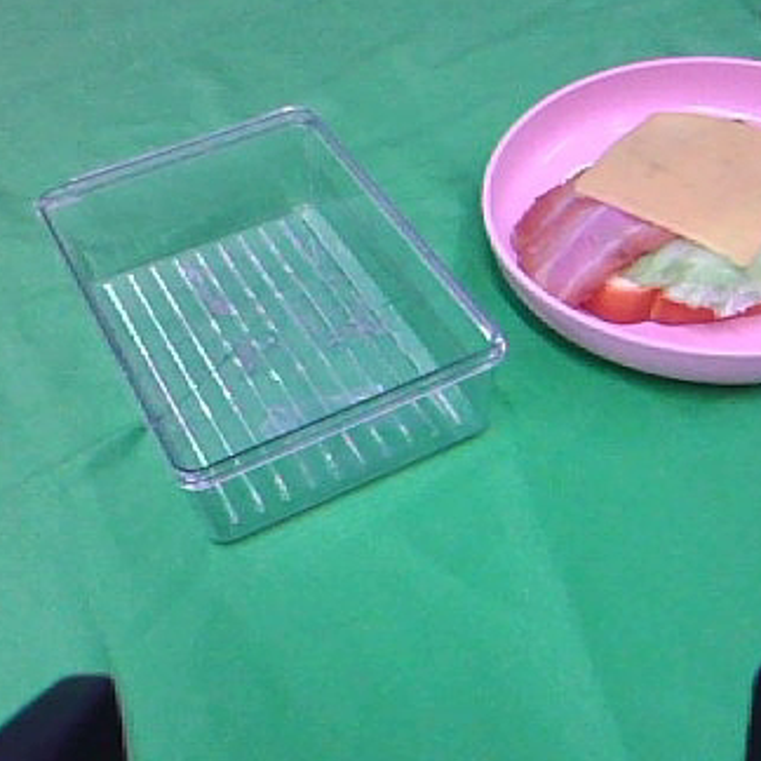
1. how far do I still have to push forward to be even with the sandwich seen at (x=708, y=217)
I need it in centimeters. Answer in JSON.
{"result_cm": 40.2}
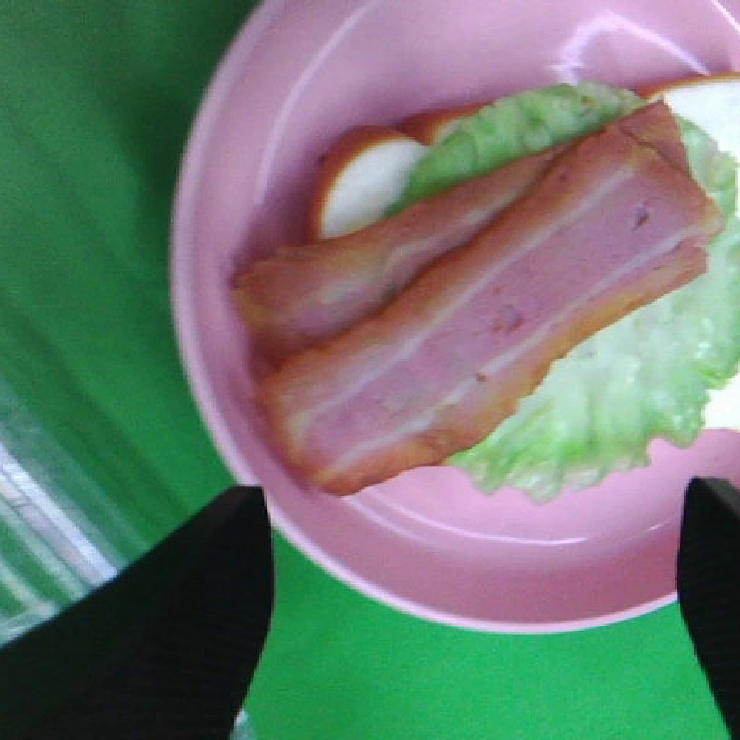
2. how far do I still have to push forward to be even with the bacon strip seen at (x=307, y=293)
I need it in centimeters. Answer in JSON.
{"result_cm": 8.0}
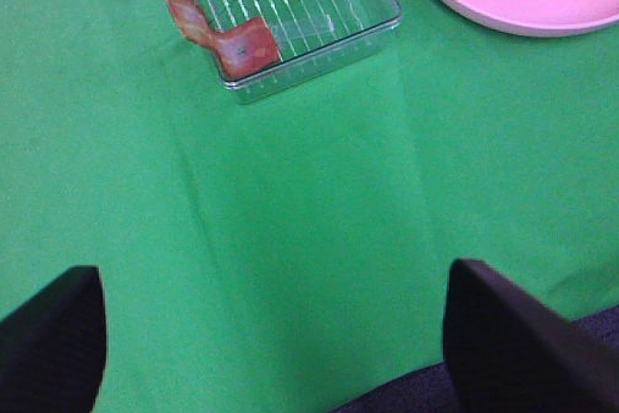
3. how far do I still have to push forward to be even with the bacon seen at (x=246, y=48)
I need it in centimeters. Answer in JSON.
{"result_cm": 35.3}
